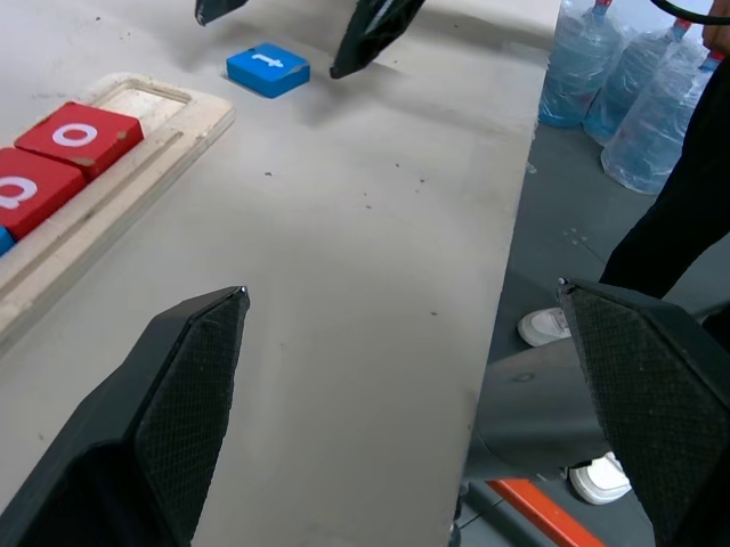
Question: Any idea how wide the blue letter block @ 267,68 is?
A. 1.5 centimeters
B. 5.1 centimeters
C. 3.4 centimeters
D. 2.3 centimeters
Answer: C

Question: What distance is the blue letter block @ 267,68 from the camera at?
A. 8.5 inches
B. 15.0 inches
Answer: A

